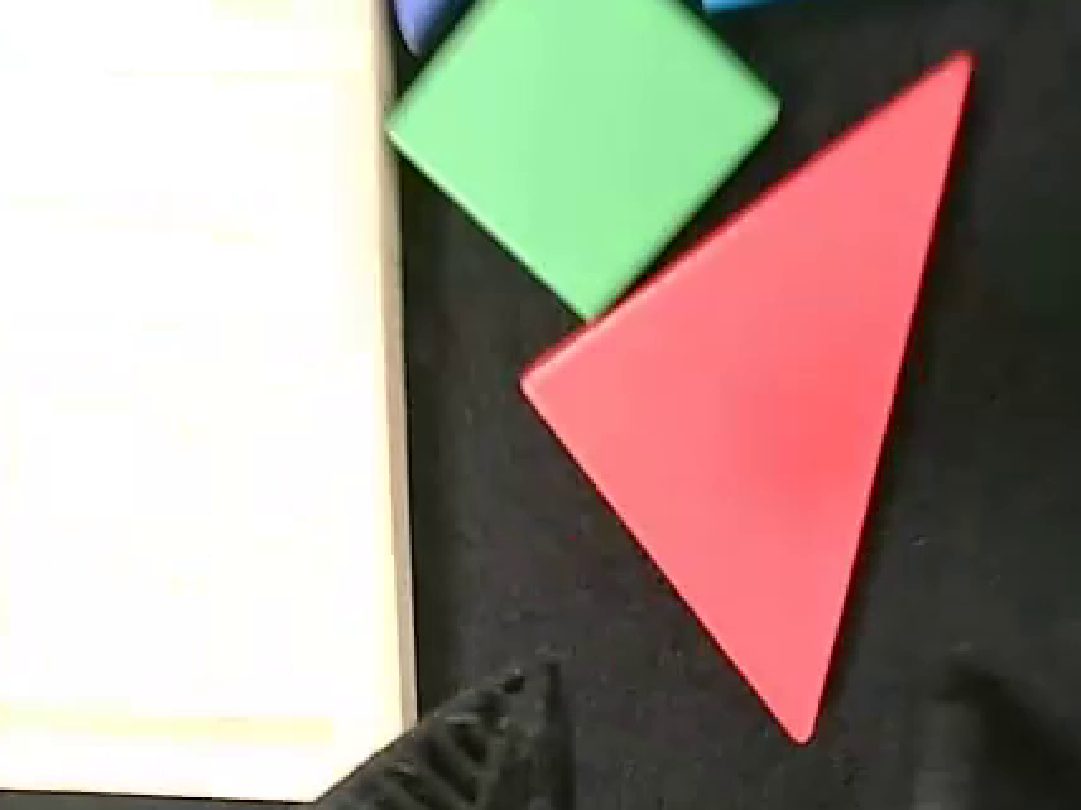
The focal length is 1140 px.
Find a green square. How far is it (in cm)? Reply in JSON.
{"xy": [584, 114], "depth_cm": 14.6}
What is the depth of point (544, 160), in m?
0.148
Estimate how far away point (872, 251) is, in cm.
15.0
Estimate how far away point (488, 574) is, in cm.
17.3
